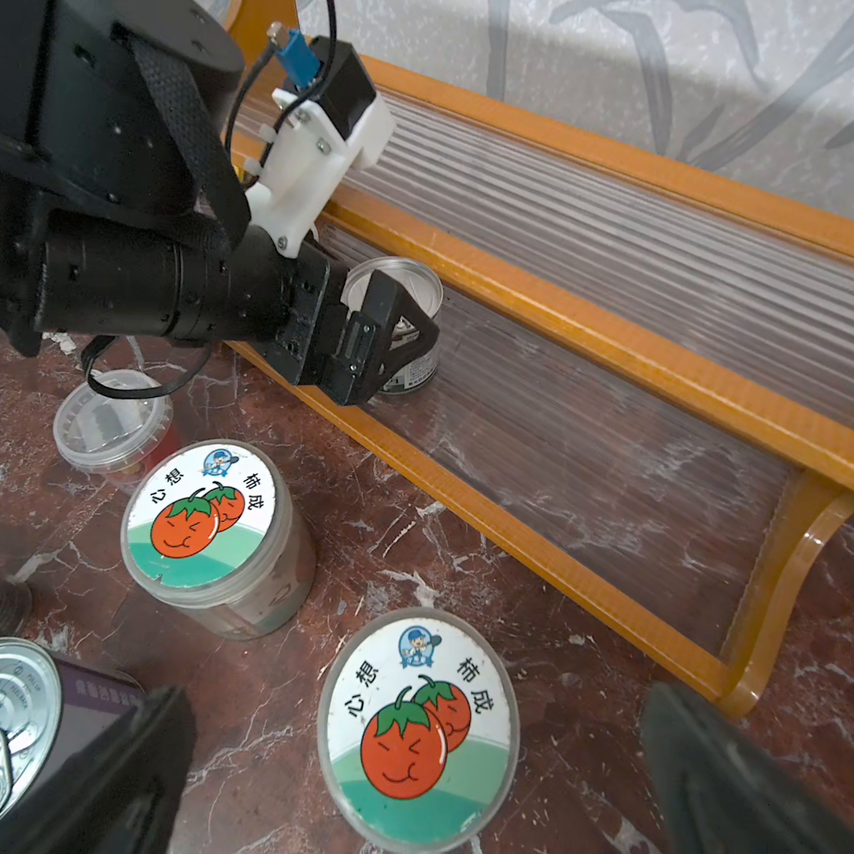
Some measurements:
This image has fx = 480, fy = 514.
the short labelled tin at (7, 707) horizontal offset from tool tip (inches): left by 7.1
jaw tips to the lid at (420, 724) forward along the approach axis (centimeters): 6.3
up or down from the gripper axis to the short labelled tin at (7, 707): down
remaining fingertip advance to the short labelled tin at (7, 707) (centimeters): 7.3
